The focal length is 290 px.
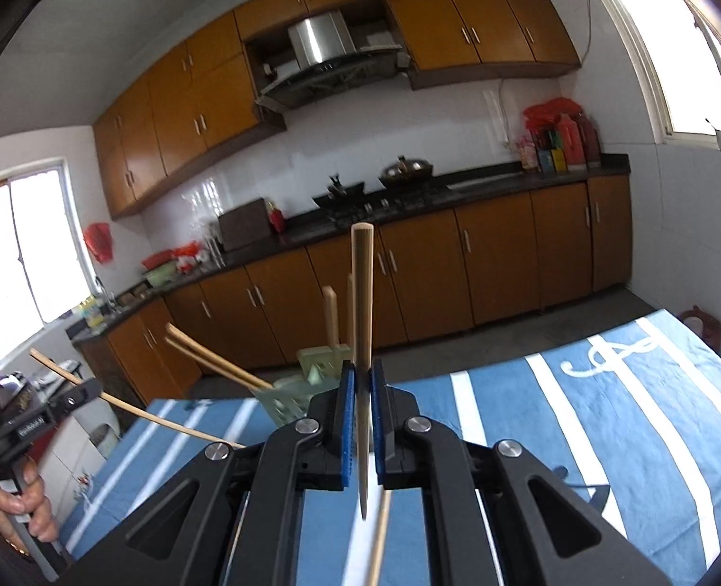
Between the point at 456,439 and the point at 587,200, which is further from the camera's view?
the point at 587,200

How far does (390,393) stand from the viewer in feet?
0.319

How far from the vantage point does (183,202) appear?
2083 millimetres

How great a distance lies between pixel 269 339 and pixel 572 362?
5.441ft

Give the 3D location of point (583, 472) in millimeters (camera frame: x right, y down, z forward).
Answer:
(255, 205, 213)

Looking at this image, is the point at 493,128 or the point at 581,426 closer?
the point at 581,426

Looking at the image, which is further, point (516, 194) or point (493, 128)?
point (493, 128)

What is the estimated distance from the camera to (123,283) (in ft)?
6.231

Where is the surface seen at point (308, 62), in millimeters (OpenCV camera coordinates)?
(-314, -1366, 1320)

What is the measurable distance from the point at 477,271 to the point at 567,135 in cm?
104.6

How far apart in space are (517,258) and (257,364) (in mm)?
1725

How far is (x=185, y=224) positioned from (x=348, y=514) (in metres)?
2.550

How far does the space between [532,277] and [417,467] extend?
5.381 feet

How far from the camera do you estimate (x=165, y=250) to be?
2.057 meters

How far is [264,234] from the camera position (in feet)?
6.619

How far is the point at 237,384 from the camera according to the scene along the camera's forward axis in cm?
180.4

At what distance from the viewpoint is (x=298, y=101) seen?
62.50 inches

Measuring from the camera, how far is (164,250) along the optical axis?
81.24 inches

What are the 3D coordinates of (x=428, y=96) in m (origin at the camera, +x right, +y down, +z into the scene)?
(0.447, -1.315, 1.600)

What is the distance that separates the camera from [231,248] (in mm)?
2072

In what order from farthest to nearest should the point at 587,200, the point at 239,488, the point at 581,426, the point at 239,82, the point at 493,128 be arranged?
the point at 493,128, the point at 239,82, the point at 587,200, the point at 581,426, the point at 239,488

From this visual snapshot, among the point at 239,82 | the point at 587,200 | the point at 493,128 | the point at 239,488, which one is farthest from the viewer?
the point at 493,128

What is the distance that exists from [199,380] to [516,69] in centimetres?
312.9
